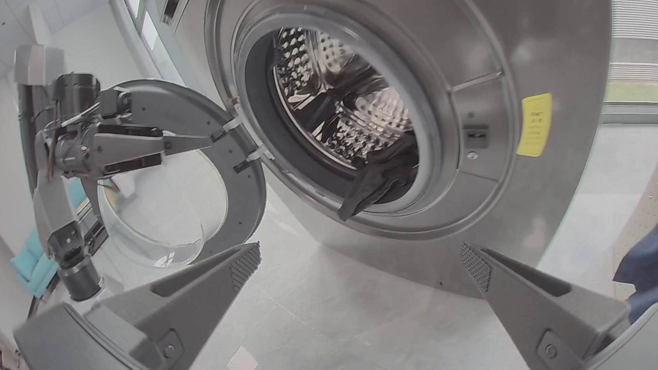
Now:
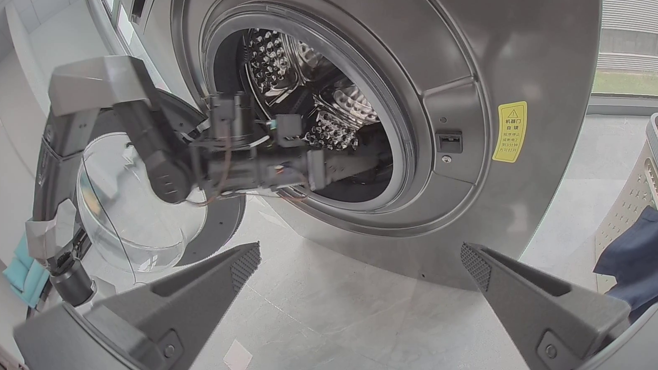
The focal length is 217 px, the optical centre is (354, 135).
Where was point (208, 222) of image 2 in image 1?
[227, 221]
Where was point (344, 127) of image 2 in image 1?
[364, 134]
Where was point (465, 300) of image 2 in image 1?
[481, 311]
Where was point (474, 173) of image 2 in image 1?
[498, 170]
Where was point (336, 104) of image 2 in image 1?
[357, 111]
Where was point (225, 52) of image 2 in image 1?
[256, 54]
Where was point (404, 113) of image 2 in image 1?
[433, 108]
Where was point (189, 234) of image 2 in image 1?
[208, 233]
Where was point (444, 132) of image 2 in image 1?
[471, 127]
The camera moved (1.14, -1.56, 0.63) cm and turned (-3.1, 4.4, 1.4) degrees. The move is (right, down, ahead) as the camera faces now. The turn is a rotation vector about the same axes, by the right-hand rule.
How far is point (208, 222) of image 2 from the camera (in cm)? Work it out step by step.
Match in image 1: (227, 221)
Lens distortion: too large to triangulate
Depth ≈ 39.9 cm
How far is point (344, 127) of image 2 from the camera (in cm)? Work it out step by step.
Match in image 1: (364, 134)
Lens distortion: small
With the camera's turn undone = (364, 134) rotated by (3.1, -4.4, -1.4) degrees = (347, 122)
Shift in y = 122 − 127 = -5 px, too small to triangulate
Depth ≈ 59.8 cm
